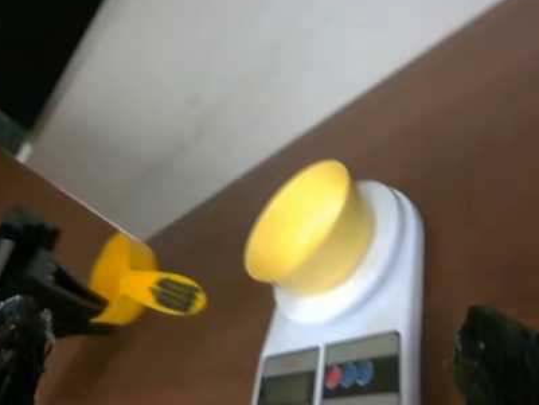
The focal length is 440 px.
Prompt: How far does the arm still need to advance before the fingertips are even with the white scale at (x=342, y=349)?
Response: Something like 15.9 centimetres.

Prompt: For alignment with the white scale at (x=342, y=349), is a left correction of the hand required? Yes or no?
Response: No.

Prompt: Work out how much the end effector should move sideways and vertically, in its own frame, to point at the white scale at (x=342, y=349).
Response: Move the gripper 6.1 centimetres right and 18.2 centimetres down.

